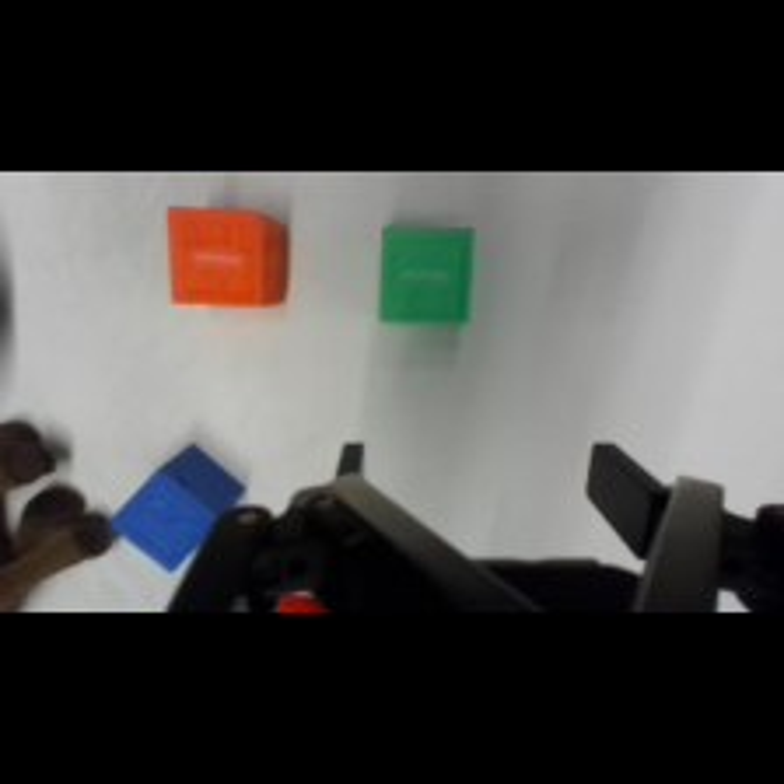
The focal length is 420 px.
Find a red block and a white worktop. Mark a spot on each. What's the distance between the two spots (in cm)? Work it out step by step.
Red block: at (225, 257), depth ≈ 24.6 cm
White worktop: at (579, 351), depth ≈ 31.1 cm
Offset in the image plane ≈ 23.9 cm
Depth offset = 31.1 − 24.6 = 6.5 cm
Distance = √(offset in the image plane² + depth offset²) = √(23.9² + 6.5²) = 24.8 cm
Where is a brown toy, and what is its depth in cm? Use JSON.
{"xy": [40, 509], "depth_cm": 31.0}
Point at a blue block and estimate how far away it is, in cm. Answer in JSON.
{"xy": [176, 505], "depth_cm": 28.3}
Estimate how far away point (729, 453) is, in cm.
32.9
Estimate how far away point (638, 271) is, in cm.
30.0
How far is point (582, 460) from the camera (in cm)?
32.8
